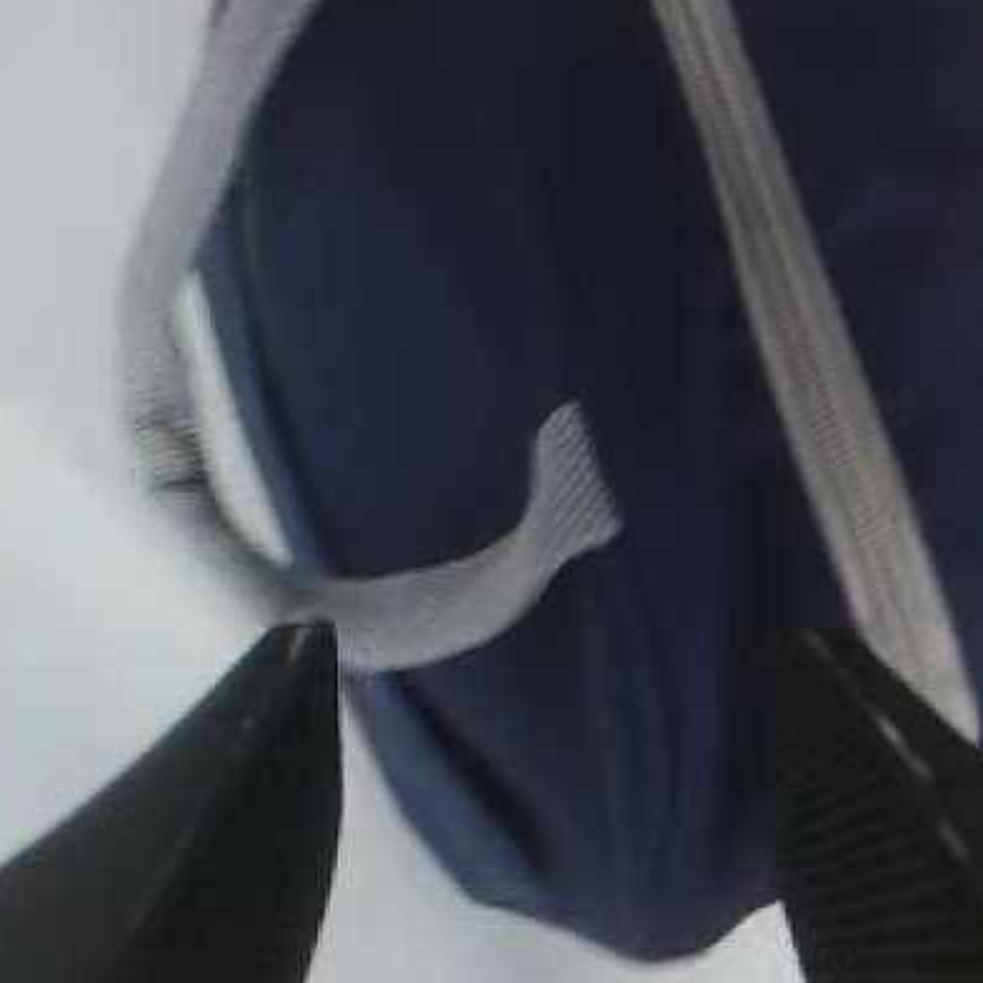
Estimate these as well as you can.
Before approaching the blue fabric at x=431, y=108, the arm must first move 21 mm to the left and 42 mm up.
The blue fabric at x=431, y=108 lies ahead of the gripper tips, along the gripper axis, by 111 mm.
